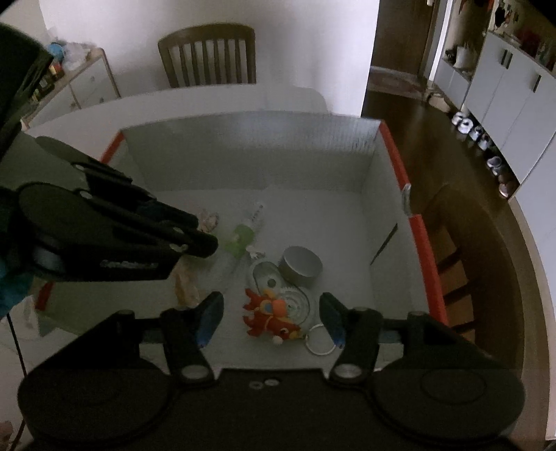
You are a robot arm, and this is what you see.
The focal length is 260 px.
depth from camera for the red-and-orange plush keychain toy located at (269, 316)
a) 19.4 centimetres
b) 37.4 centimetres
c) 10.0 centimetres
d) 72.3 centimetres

a)

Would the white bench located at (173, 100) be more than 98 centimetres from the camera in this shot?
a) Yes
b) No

b)

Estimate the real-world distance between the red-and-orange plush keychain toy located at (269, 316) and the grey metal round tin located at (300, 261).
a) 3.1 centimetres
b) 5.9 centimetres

b)

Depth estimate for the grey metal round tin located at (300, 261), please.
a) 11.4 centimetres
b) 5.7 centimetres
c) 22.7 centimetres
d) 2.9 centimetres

c)

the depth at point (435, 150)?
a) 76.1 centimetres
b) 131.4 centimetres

b)

